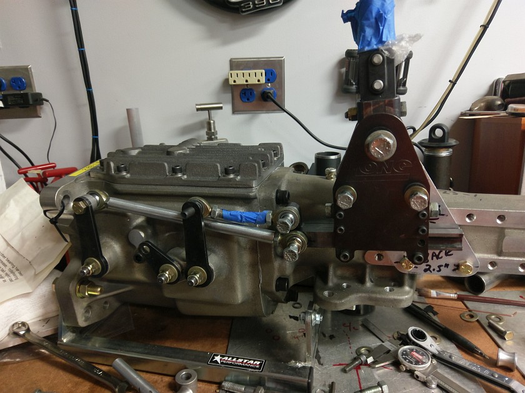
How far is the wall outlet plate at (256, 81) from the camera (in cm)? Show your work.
Opposite edges: (228, 83), (285, 83)
Real span ≈ 12.1 cm
Span in the image = 285 − 228 = 57 px
Focal length ≈ 390 px
Distance = focal length × real span / span in the image = 390 × 12.1 / 57 = 82.8 cm
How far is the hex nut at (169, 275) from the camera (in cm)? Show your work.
Opposite edges: (157, 274), (178, 274)
Real span ≈ 2.5 cm
Span in the image = 178 − 157 = 21 px
Distance = focal length × real span / span in the image = 390 × 2.5 / 21 = 46.4 cm
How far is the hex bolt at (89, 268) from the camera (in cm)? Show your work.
Opposite edges: (80, 268), (102, 268)
Real span ≈ 2.6 cm
Span in the image = 102 − 80 = 22 px
Distance = focal length × real span / span in the image = 390 × 2.6 / 22 = 46.1 cm
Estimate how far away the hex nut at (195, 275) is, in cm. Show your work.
Opposite edges: (196, 266), (196, 286)
Real span ≈ 2.4 cm
Span in the image = 286 − 266 = 20 px
Distance = focal length × real span / span in the image = 390 × 2.4 / 20 = 46.8 cm
